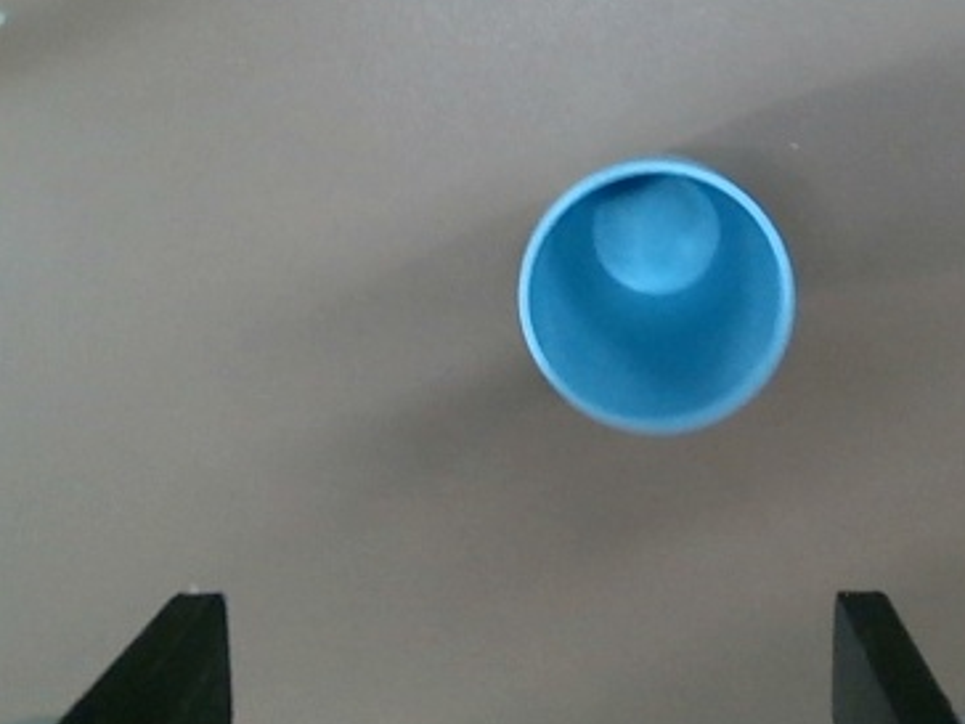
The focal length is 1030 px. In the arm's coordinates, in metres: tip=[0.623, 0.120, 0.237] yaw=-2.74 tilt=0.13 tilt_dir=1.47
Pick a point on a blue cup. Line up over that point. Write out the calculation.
Blue cup: pixel (658, 293)
Spot straight below the gripper: (611, 260)
Gap right in the picture ≈ 0.018 m
Gap up in the picture ≈ -0.013 m
Picture right, in the arm's axes = (cos(yaw), sin(yaw)) = (cos(-2.74), sin(-2.74)) = (-0.920, -0.391)
Picture up, in the arm's axes = (-sin(yaw), cos(yaw)) = (0.391, -0.920)
Move = gap right · picture right + gap up · picture up = 0.018 · (-0.920, -0.391) + (-0.013) · (0.391, -0.920) = (-0.022, 0.005) m
Goal = tip + move = (0.623, 0.120) + (-0.022, 0.005) = (0.601, 0.125) m
Length of the move = √((-0.022)² + 0.005²) = 0.023 m
Lined up before moving (within 0.02 m)? 0.023 ≥ 0.02, so no
